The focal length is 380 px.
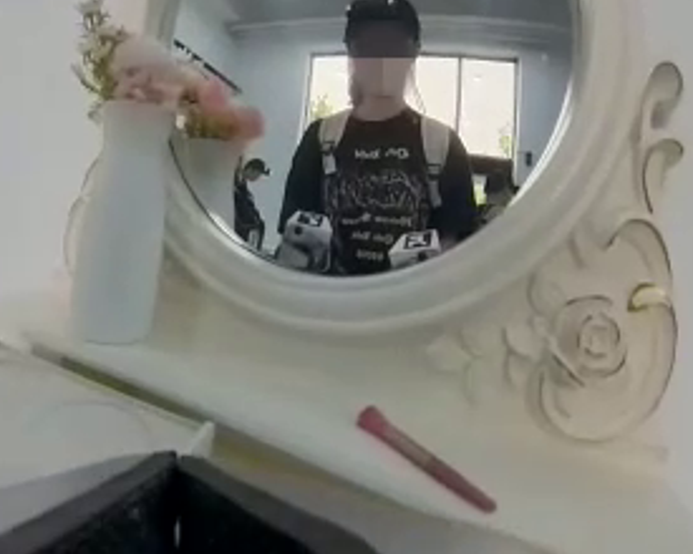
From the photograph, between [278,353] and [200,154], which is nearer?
[278,353]

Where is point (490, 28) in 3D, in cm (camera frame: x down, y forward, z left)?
(-22.8, 34.5, -15.1)

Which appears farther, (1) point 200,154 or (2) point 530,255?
(1) point 200,154

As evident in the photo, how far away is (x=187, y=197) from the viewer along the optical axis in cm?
38.0

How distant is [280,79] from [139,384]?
0.34m

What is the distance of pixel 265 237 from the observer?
38.8 centimetres

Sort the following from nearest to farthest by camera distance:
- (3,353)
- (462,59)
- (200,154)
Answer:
(3,353), (462,59), (200,154)

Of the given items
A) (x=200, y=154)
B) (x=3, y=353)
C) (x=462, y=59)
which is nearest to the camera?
(x=3, y=353)

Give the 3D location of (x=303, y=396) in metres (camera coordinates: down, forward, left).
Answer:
(0.101, 0.319, 0.032)

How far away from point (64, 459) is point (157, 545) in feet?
0.46

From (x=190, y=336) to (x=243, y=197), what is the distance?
164mm

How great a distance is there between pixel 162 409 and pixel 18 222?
0.48m

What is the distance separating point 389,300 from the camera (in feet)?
1.09

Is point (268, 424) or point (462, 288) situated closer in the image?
point (268, 424)

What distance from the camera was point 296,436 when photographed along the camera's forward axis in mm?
254

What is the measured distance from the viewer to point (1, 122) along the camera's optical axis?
0.47 m

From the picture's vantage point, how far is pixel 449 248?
33.6 cm

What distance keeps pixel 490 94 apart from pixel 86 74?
0.39 meters

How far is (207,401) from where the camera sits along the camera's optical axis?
0.870 ft

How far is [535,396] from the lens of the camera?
0.32 m

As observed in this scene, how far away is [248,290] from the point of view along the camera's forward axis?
35.6cm

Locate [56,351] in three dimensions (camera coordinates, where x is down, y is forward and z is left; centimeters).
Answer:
(7.1, 27.0, 25.4)

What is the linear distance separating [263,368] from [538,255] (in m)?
0.25
